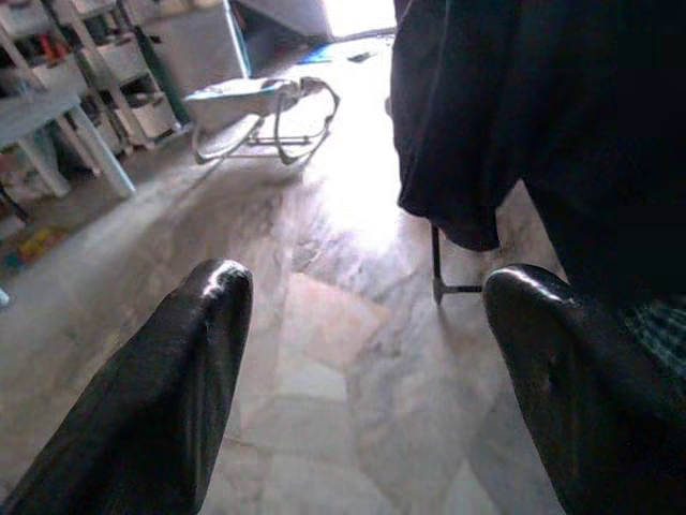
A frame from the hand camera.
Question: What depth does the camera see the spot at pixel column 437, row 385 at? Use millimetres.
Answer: 862 millimetres

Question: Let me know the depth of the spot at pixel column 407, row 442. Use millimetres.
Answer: 792 millimetres

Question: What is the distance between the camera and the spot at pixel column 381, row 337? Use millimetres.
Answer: 978 millimetres

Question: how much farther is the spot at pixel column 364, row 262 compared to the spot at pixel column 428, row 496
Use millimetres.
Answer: 462 millimetres

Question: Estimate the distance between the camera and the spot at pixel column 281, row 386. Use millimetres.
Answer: 928 millimetres

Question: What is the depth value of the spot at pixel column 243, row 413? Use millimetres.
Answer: 897 millimetres

